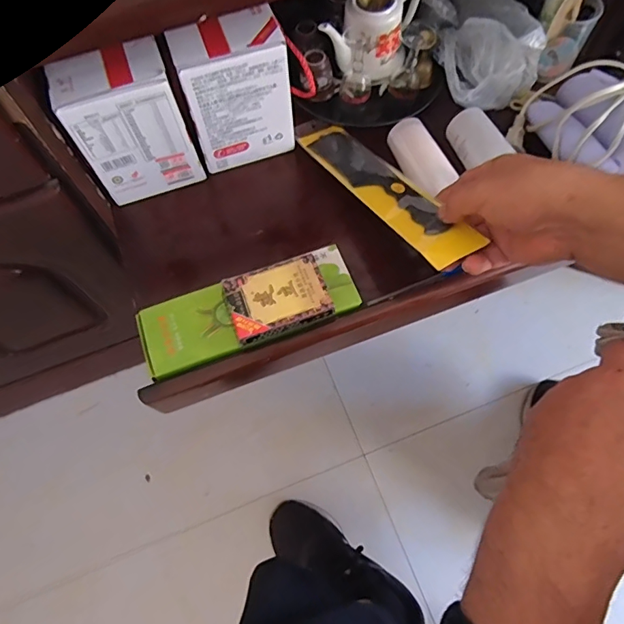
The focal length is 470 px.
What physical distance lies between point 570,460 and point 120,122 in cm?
43.3

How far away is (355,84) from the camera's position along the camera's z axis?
0.533 metres

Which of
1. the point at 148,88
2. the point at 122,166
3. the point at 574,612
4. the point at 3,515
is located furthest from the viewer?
the point at 3,515

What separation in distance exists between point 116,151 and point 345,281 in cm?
25.3

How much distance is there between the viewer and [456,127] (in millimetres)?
501

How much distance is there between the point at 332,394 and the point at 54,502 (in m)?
0.567

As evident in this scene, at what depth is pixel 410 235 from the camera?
1.327 feet

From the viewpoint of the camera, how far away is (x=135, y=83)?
1.313 ft

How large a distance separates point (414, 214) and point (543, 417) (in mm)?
216

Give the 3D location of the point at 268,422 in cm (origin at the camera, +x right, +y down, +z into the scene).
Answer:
(-8.3, 20.7, 88.0)

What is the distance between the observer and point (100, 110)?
405mm

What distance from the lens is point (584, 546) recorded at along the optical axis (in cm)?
20.6

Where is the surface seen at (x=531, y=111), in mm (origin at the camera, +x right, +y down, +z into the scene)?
(240, -220, 513)

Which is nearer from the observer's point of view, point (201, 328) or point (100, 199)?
point (201, 328)

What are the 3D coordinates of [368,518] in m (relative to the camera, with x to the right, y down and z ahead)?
(0.096, 0.352, 0.798)

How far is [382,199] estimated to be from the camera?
44.6 centimetres

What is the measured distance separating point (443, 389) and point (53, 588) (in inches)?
30.63

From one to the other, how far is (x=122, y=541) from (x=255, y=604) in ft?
1.363

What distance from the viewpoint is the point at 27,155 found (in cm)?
44.7

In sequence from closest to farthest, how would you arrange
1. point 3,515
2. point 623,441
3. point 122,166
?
point 623,441 < point 122,166 < point 3,515

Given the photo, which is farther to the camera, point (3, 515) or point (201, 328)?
point (3, 515)

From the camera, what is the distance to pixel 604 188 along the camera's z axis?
294 mm

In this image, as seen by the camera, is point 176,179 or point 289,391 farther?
point 289,391
